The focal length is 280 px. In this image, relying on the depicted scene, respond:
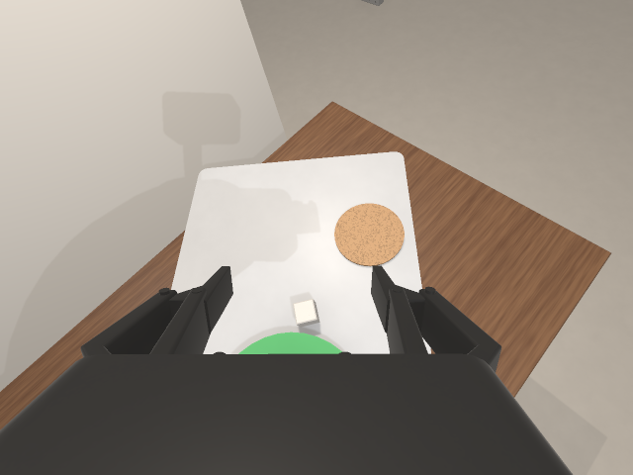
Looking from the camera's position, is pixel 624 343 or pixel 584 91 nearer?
pixel 624 343

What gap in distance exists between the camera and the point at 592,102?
4.217 ft

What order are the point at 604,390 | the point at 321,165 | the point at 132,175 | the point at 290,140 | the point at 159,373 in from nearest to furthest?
the point at 159,373 < the point at 321,165 < the point at 290,140 < the point at 132,175 < the point at 604,390

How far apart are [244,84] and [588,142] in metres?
1.44

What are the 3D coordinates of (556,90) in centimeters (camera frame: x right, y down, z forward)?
(114.8, -70.3, 134.5)

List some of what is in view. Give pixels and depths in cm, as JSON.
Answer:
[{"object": "coaster", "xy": [369, 235], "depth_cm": 42.3}, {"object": "cube", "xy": [306, 313], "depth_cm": 36.5}]

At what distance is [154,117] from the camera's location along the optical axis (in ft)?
1.90

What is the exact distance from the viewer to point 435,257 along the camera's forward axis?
0.40 m

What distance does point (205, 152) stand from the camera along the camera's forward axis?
71.6cm

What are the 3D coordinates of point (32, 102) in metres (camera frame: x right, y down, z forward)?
(-0.443, -0.210, 0.438)

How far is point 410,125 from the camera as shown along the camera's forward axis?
1392mm

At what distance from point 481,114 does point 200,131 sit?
4.314 feet

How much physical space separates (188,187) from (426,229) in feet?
2.00

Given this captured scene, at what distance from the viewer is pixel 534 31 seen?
153.5 cm

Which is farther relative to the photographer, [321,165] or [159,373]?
[321,165]

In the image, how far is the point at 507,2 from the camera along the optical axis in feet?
5.48

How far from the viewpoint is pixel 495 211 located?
0.42 metres

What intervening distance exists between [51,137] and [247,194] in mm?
344
